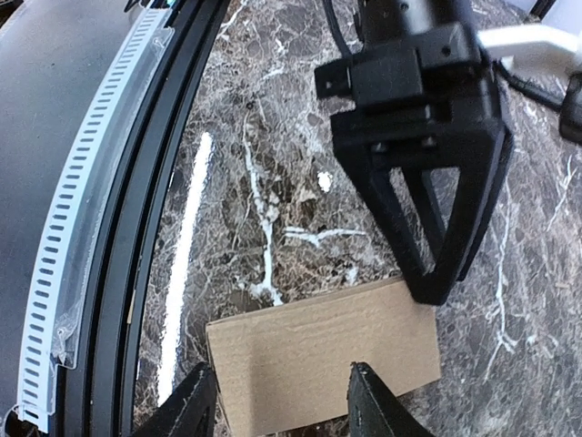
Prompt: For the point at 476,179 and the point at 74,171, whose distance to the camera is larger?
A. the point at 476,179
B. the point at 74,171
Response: B.

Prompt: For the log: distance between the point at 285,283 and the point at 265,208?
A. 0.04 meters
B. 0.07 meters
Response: B.

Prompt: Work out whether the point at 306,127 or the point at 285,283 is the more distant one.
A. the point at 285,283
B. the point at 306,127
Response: B.

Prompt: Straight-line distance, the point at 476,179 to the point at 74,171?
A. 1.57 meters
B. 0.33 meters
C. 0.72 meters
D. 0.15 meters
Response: B.

